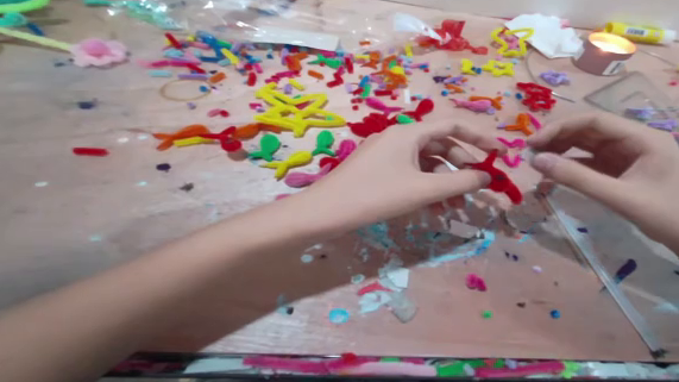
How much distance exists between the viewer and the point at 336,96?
37.8 cm

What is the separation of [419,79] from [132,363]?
371mm

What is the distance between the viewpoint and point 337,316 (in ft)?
0.806

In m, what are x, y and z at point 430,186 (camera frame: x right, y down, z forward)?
(0.048, -0.003, 0.194)

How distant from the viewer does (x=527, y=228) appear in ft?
0.910

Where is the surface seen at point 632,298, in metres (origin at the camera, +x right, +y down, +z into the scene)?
(0.204, 0.101, 0.239)

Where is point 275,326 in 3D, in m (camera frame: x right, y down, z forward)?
(-0.033, 0.101, 0.245)

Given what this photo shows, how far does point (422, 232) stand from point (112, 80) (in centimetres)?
33.5

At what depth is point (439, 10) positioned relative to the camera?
53.5 cm

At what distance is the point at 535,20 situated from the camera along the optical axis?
451 millimetres

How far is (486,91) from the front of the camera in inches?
15.15

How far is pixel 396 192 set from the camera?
191mm

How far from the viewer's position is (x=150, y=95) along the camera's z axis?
1.236 ft

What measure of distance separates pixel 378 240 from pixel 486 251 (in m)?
0.079

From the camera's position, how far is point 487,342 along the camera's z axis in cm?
23.2

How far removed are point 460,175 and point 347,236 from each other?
109 millimetres

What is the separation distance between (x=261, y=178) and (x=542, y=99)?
306 millimetres

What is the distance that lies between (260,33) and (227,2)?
7.1 cm
